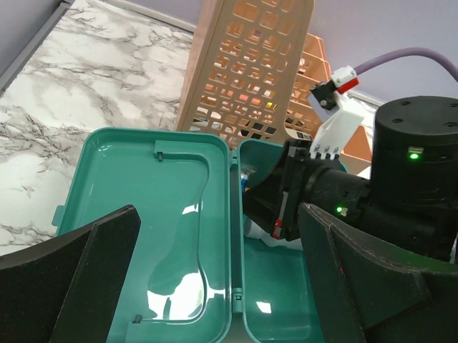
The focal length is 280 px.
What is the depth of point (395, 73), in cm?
69.2
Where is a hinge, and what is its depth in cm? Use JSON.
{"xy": [237, 292], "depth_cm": 23.4}
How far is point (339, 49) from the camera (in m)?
0.652
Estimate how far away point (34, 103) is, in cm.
39.3
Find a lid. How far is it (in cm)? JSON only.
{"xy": [175, 296], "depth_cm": 25.0}
